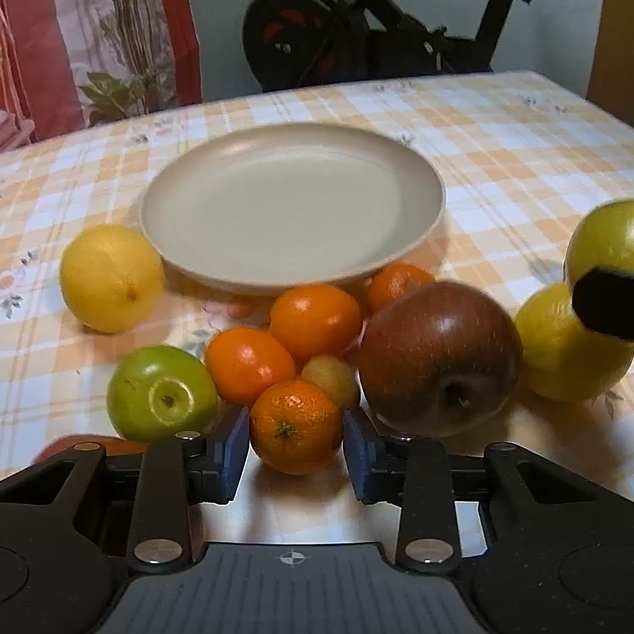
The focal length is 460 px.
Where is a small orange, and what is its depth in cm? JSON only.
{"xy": [297, 429], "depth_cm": 14.8}
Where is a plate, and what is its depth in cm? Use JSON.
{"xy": [270, 210], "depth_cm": 30.5}
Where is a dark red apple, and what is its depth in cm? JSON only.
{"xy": [441, 355], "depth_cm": 15.6}
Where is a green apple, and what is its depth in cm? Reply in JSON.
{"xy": [160, 391], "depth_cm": 16.5}
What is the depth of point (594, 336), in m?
0.157
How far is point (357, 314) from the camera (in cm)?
21.1
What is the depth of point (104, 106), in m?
0.789
